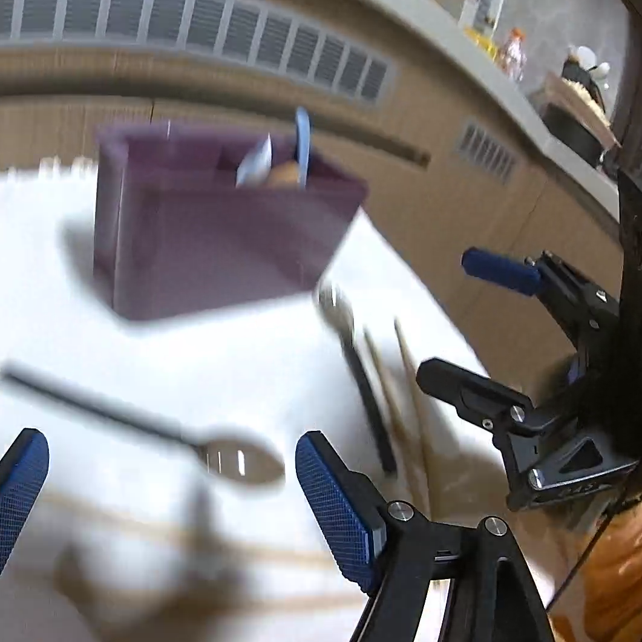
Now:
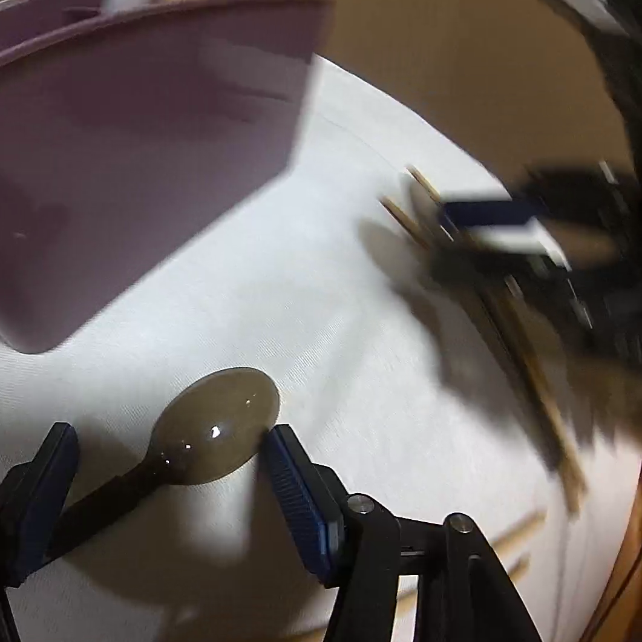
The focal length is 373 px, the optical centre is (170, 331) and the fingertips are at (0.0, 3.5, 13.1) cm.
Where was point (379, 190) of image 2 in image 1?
[364, 327]
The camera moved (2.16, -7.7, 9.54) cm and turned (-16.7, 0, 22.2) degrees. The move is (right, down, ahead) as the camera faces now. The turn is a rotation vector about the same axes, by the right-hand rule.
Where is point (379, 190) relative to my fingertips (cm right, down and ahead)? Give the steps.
Same point in image 1: (364, 327)
Lens distortion: too large to triangulate
Estimated depth: about 18.9 cm
Right of the camera: about 12.6 cm
Down from the camera: about -8.5 cm
From the fingertips = (right, down, depth) - fingertips = (12.6, -8.5, 18.9) - (0.0, 3.5, 13.1) = (12.6, -12.0, 5.8) cm
Would closing now pinch that exact spot? no
